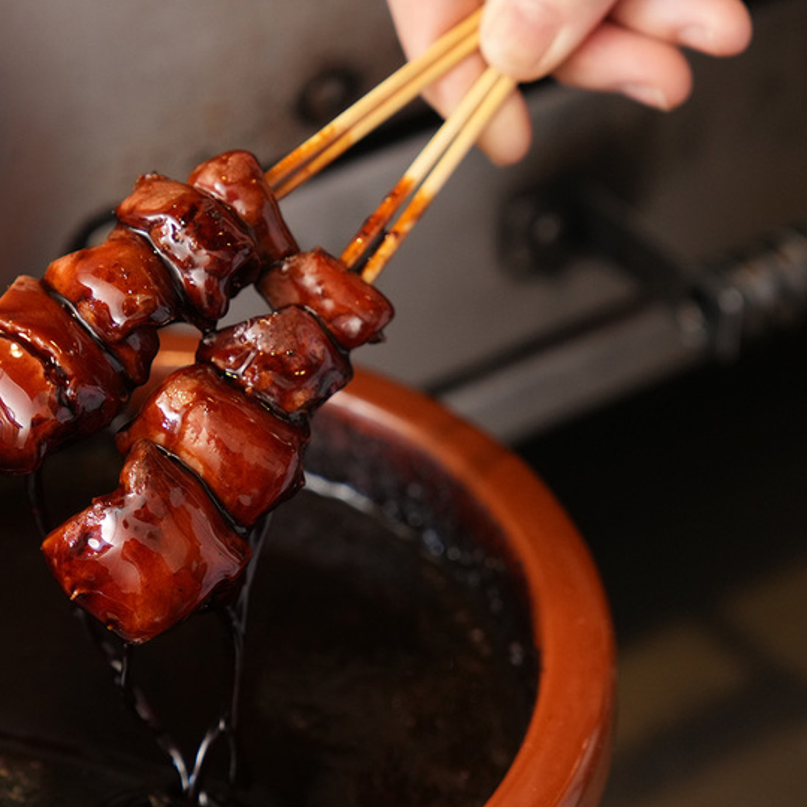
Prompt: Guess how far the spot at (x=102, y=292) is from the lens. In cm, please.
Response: 43.5

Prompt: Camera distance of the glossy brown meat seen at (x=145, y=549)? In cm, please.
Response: 41.6

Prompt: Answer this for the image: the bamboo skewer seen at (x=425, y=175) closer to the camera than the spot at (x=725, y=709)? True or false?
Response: True.

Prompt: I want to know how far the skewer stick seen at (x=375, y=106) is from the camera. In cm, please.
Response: 49.2

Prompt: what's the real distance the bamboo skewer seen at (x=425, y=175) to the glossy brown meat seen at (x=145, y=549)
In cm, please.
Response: 12.7

